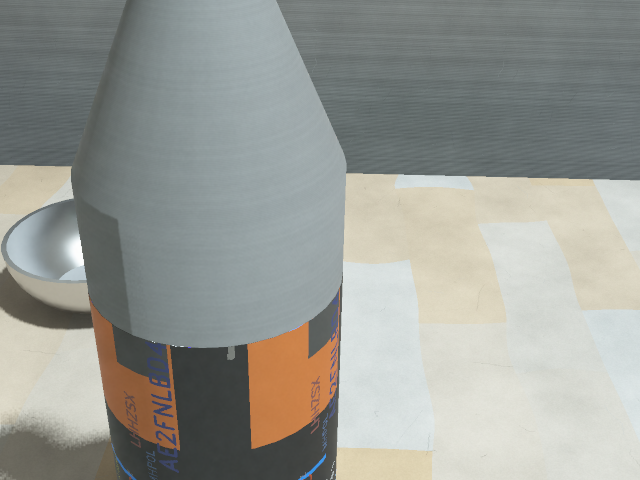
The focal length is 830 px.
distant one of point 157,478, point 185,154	Point 157,478
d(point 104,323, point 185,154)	2.4 inches
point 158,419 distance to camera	9.2 inches
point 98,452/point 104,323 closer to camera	Point 104,323
